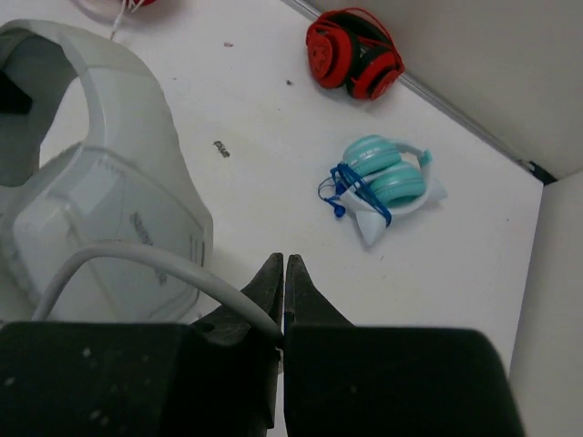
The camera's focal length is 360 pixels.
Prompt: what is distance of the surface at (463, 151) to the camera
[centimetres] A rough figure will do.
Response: 66

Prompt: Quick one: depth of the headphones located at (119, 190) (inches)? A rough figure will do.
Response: 6

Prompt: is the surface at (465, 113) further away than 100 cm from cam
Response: No.

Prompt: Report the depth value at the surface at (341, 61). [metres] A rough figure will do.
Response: 0.53

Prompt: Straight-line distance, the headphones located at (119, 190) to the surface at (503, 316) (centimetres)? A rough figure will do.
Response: 62

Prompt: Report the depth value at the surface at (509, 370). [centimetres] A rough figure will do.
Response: 56

